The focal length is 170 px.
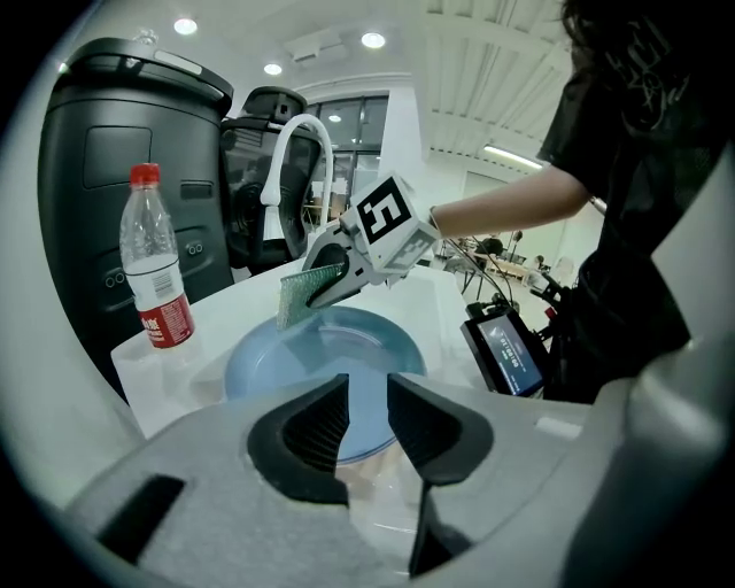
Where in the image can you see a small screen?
(505,353)

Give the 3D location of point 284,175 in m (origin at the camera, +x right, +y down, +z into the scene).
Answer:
(-0.400, -0.556, 0.697)

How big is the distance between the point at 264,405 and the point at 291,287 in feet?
0.49

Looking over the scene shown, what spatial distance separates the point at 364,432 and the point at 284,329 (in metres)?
0.19

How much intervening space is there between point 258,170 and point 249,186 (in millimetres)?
85

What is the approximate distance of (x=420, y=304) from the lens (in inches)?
16.20

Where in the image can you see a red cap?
(145,175)

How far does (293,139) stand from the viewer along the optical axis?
23.60 inches

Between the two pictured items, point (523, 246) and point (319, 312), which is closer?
point (319, 312)

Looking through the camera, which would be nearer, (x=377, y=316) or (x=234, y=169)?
(x=377, y=316)

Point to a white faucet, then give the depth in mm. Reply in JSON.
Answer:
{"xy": [273, 186], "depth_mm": 212}

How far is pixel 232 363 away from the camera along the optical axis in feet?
0.57

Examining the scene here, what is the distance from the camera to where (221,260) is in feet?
1.58

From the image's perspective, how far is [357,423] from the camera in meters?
0.15

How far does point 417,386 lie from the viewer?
0.09 metres

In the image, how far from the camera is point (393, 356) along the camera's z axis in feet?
0.81

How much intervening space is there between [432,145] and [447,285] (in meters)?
5.18

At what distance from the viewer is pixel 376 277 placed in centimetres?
20.2

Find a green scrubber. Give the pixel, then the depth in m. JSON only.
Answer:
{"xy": [308, 294], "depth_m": 0.228}

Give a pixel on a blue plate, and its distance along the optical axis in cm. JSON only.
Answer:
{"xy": [345, 356], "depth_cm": 24.9}

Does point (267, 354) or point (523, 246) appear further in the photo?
point (523, 246)

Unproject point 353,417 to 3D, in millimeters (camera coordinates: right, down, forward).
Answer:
(-16, 137, 162)
